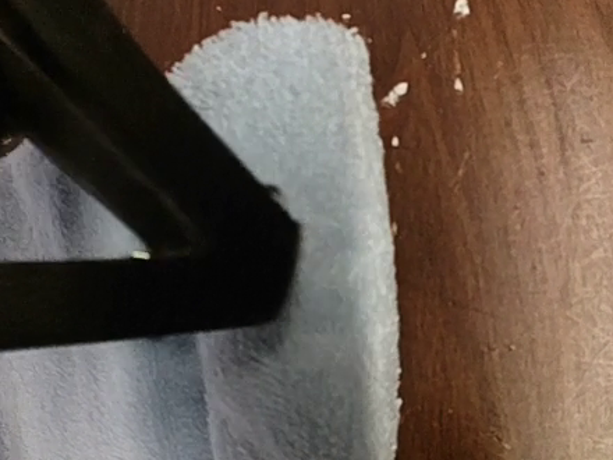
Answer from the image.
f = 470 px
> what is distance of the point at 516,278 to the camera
I'd say 0.103 meters.
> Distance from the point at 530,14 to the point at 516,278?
approx 0.072 meters
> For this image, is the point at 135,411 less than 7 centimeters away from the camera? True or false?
false
